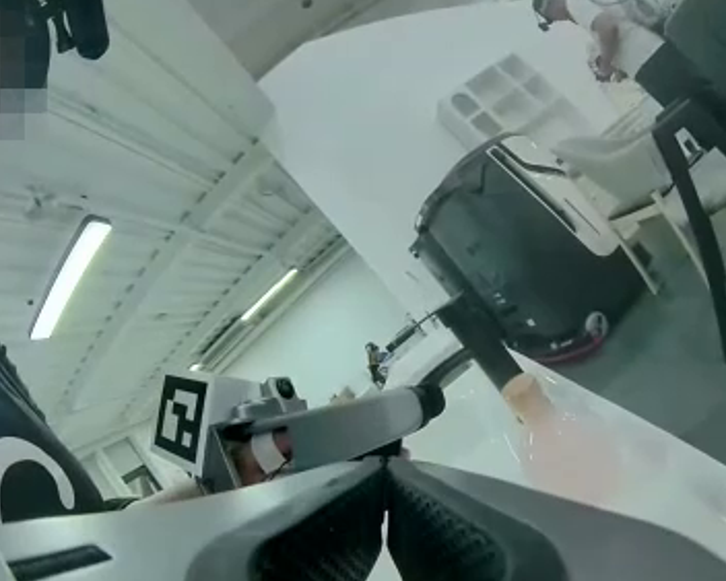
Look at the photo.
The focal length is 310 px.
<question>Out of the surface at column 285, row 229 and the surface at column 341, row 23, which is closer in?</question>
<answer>surface at column 285, row 229</answer>
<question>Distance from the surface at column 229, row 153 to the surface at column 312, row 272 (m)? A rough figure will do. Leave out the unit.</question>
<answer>2.6</answer>
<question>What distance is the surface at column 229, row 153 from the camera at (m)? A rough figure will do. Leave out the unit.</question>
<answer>2.4</answer>
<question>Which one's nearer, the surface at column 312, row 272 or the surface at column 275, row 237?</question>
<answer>surface at column 275, row 237</answer>
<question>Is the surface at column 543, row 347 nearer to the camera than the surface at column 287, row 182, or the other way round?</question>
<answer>surface at column 543, row 347</answer>
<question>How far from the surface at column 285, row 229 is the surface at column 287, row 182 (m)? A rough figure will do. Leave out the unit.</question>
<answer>1.0</answer>
